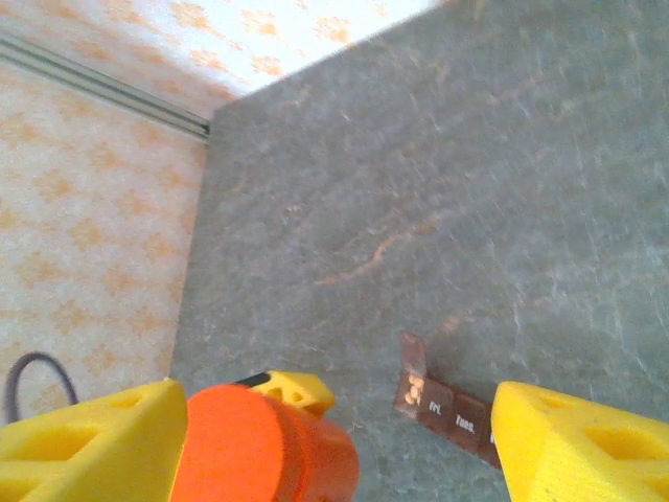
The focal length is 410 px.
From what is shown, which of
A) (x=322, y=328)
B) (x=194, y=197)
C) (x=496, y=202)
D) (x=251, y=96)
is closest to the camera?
(x=496, y=202)

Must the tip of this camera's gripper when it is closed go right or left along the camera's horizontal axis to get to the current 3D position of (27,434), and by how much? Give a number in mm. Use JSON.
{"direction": "left", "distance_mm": 52}

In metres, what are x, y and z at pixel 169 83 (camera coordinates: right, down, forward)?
(-0.296, -0.288, 0.711)

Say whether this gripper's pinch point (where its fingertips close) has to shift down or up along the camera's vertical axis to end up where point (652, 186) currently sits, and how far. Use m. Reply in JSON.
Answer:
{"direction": "up", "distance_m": 0.078}

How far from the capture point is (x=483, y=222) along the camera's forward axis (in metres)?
0.368

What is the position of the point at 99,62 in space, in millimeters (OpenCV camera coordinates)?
(-396, -307, 670)

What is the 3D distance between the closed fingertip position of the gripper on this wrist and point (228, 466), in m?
0.072

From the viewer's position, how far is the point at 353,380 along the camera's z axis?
0.438 m

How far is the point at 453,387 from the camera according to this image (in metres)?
0.347

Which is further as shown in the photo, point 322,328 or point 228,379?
point 228,379

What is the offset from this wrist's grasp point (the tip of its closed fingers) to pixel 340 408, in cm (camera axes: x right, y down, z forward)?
(0.1, 14.0, 35.0)

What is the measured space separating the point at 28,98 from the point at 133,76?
0.162 m

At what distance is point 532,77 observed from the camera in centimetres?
35.9

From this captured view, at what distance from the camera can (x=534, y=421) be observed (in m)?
0.076

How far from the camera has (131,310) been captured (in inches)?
30.00

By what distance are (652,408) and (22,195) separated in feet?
2.720

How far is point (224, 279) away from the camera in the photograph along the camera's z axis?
656mm

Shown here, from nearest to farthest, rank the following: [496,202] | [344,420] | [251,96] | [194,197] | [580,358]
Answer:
[580,358]
[496,202]
[344,420]
[251,96]
[194,197]

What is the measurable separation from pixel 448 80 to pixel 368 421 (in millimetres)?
361

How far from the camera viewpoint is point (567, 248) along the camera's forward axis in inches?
12.43

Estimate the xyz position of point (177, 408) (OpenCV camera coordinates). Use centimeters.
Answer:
(-3.5, 3.5, 8.8)

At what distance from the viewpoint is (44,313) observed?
2.186ft

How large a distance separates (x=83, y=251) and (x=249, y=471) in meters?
0.709

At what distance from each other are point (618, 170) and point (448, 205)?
139 millimetres

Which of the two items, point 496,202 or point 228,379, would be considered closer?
point 496,202

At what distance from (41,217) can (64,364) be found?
250 mm

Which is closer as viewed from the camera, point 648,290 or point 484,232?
point 648,290
